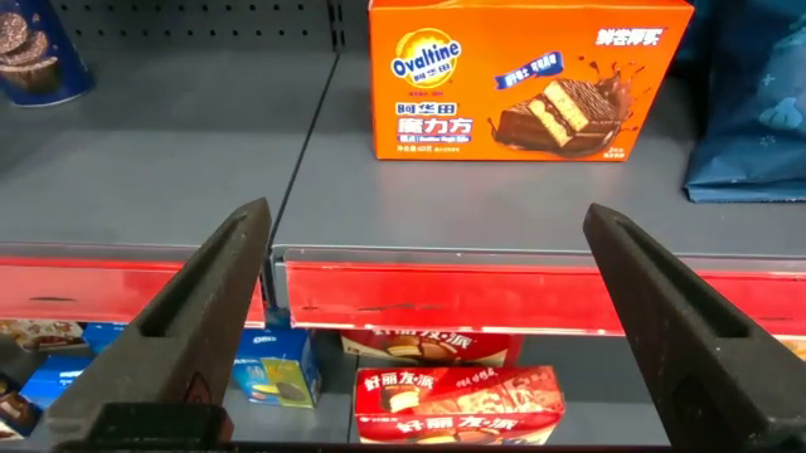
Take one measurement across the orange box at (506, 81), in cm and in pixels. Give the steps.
Actual span: about 17.7 cm
Endpoints: (372, 81), (661, 81)
Span in pixels = 661 - 372 = 289 px
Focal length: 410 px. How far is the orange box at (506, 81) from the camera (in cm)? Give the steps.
Distance = focal length * actual span / span in pixels = 410 * 17.7 / 289 = 25.1 cm
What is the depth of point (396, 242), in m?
0.237
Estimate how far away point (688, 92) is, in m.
0.353
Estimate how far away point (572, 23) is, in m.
0.229
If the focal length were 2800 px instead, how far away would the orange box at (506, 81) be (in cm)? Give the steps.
Distance = focal length * actual span / span in pixels = 2800 * 17.7 / 289 = 171.5 cm
